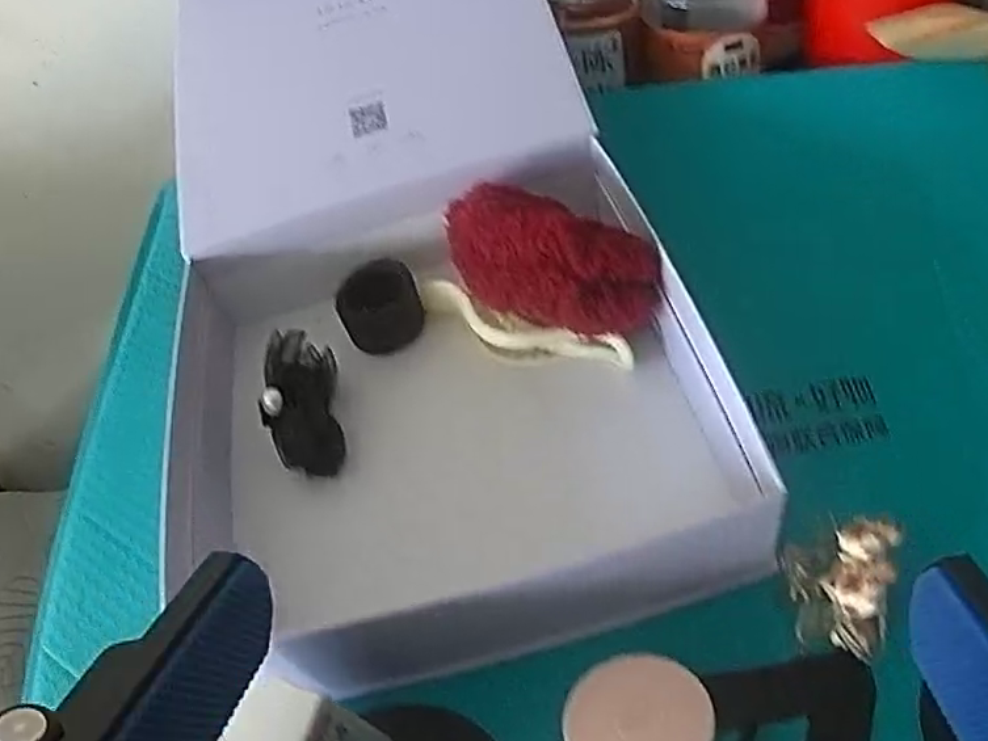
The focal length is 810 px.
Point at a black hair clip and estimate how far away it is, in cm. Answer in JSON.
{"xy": [305, 405], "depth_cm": 34.1}
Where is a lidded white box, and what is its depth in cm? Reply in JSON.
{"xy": [475, 471], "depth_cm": 34.7}
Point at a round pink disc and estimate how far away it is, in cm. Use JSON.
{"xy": [639, 727], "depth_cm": 24.5}
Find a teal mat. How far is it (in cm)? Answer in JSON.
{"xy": [934, 287], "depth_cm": 39.3}
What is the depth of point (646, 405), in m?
0.362
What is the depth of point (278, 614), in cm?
30.5
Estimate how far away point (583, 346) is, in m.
0.370
